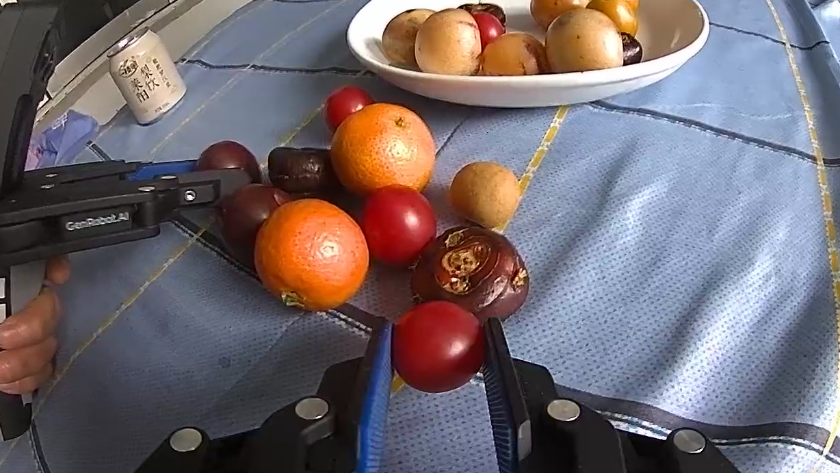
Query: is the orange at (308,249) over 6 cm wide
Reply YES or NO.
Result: NO
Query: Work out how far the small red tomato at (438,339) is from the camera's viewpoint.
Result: 11.0 cm
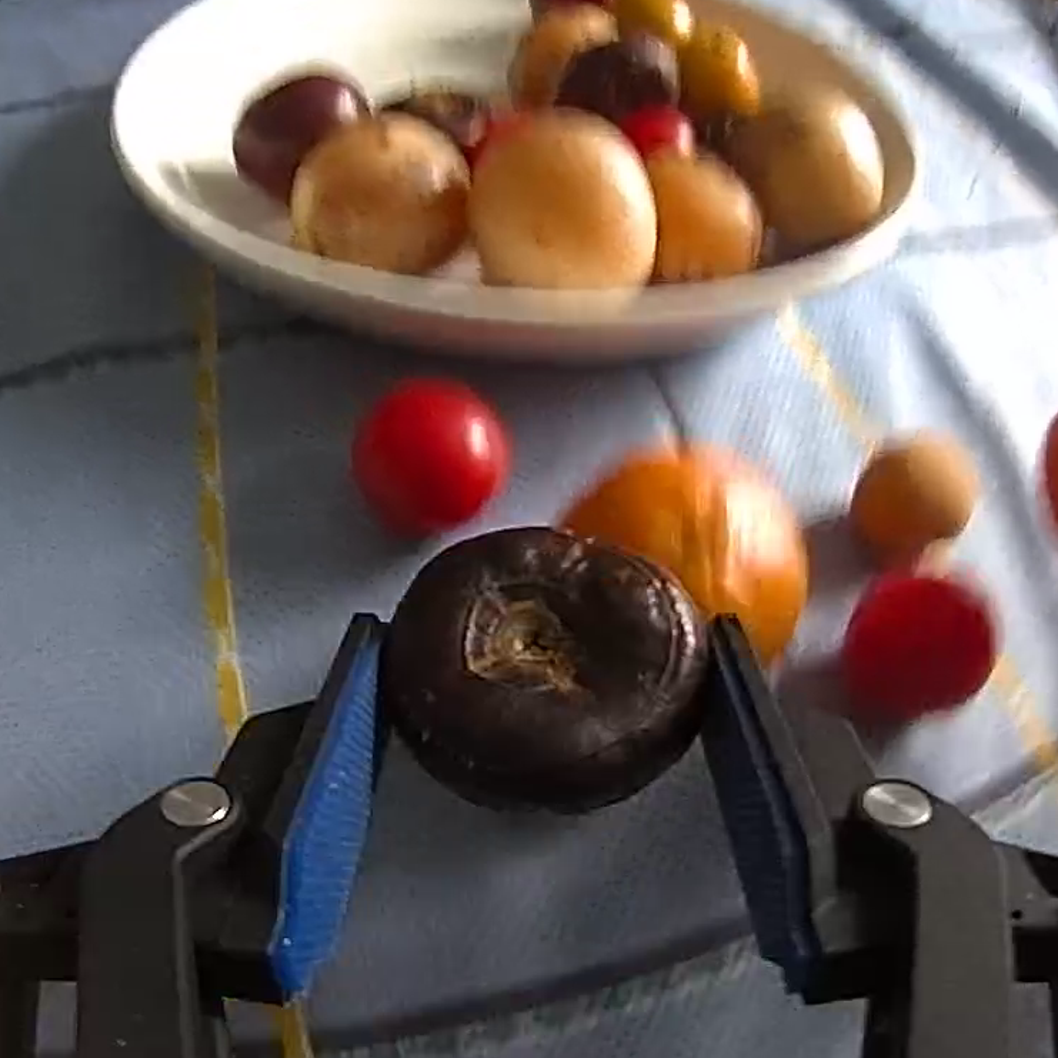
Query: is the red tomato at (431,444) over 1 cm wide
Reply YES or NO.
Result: YES
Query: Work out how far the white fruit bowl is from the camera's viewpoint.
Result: 34.0 cm
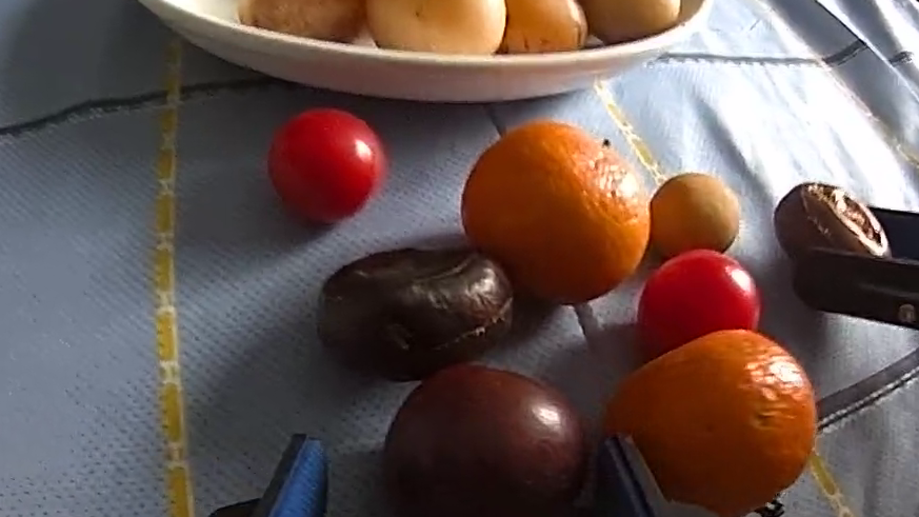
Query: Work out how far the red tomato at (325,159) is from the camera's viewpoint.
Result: 16.0 cm
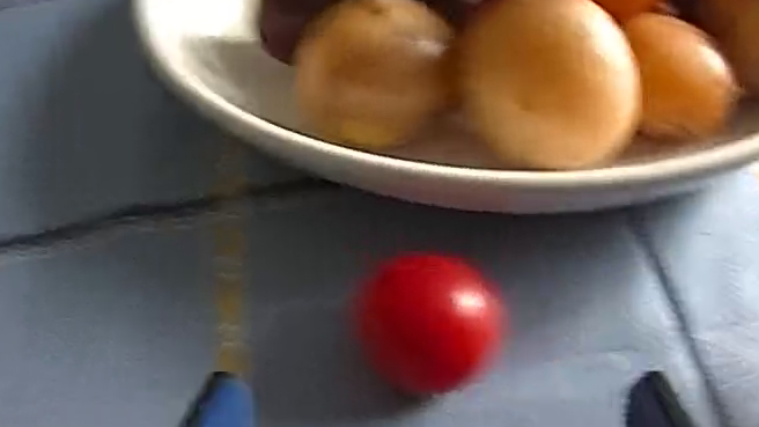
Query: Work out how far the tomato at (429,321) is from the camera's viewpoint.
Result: 14.3 cm
